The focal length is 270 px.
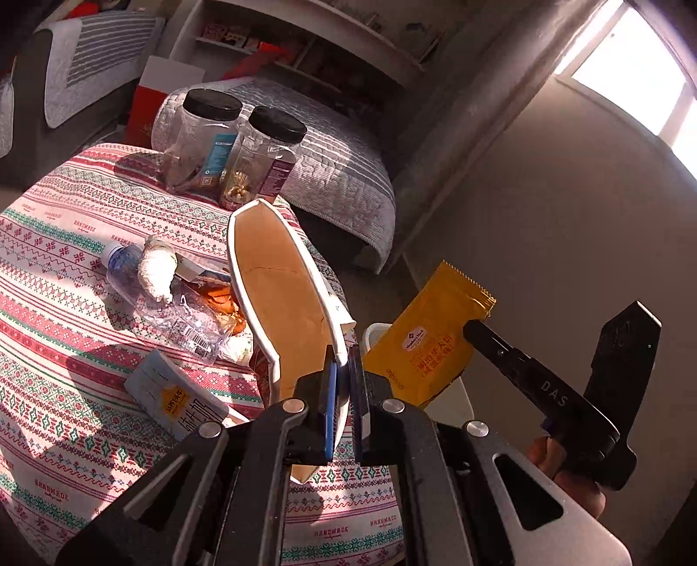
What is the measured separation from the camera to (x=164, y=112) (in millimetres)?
344

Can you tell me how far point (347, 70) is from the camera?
919mm

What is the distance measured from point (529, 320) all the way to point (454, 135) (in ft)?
1.736

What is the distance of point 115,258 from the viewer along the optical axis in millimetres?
201

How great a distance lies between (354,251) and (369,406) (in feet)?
1.932

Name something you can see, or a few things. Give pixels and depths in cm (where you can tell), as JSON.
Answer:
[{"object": "patterned tablecloth", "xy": [65, 243]}, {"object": "crushed plastic bottle", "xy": [189, 321], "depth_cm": 25.5}, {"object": "flattened red food carton", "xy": [283, 300]}, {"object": "small blue box", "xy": [174, 400], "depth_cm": 17.7}]

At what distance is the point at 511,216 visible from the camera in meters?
0.668

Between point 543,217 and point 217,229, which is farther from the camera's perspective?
point 543,217

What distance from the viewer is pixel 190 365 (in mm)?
231

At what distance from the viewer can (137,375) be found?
0.550 ft

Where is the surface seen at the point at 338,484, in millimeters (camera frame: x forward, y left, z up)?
(232, 5, -211)

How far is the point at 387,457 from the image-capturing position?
6.4cm

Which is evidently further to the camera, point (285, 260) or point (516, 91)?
point (516, 91)

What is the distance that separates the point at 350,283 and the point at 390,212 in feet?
1.225

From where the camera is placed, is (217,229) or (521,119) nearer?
(217,229)

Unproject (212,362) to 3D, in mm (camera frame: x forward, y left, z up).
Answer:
(247, 135, -77)

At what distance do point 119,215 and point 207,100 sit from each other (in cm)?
19.8

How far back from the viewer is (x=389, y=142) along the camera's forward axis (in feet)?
2.580
